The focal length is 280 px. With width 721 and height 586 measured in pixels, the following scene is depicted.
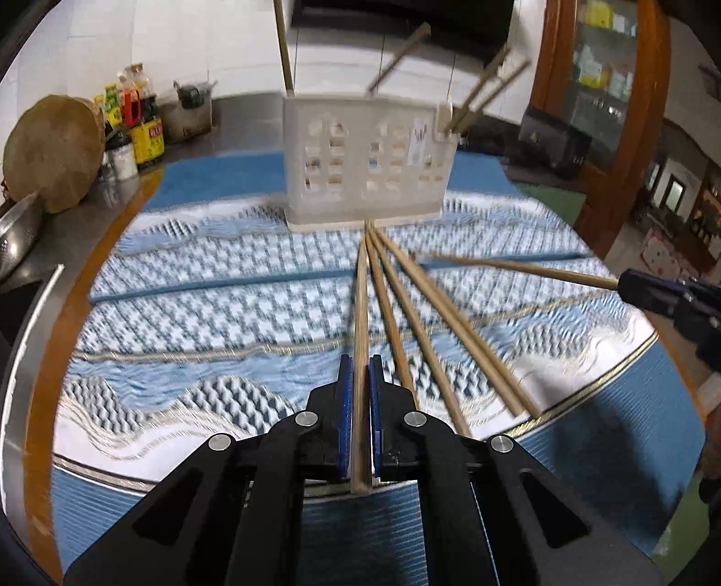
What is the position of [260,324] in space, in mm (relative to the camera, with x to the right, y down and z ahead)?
(-75, 23, 201)

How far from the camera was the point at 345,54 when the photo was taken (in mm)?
771

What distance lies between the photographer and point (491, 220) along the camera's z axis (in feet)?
1.164

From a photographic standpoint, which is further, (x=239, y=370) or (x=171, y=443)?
(x=239, y=370)

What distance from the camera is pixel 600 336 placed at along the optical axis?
8.68 inches

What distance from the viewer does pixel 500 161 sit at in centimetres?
78.7

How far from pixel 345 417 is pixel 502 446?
0.049 metres

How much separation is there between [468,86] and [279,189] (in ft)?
3.779

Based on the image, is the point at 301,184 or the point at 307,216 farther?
the point at 307,216

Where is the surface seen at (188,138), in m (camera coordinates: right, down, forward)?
(-0.539, -0.481, 0.661)

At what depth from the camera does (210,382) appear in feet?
0.529

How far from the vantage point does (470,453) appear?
6.7 cm

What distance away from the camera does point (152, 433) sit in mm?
126

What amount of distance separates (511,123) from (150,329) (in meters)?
1.592

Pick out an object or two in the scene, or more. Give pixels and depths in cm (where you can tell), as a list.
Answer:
- white plastic utensil holder (366, 164): 25.6 cm
- wooden chopstick (360, 317): 19.3 cm
- round wooden board (53, 152)
- wooden cabinet (606, 111)
- metal bowl (14, 230)

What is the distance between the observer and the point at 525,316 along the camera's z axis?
0.233 metres

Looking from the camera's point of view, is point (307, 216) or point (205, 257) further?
point (307, 216)

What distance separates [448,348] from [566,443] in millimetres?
125
